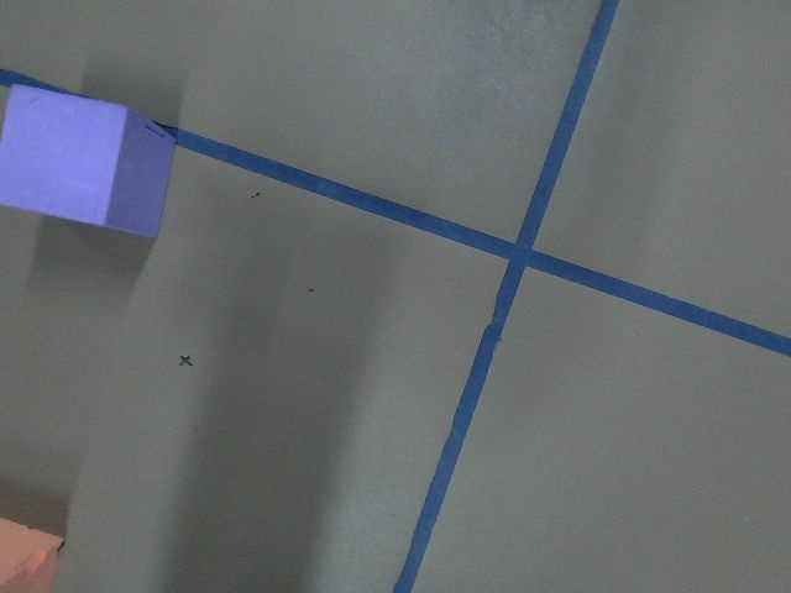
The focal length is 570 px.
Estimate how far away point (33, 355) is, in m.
0.336
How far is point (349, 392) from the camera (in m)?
0.334
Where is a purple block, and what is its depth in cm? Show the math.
Location: (83, 159)
Endpoints: (72, 219), (96, 100)
Size in pixels = √((96 - 72)² + (219 - 100)²) = 121 px
Actual size ≈ 5.8 cm
Depth = focal length · actual size / size in pixels = 570 · 5.8 / 121 = 27.3 cm
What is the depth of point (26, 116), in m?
0.275
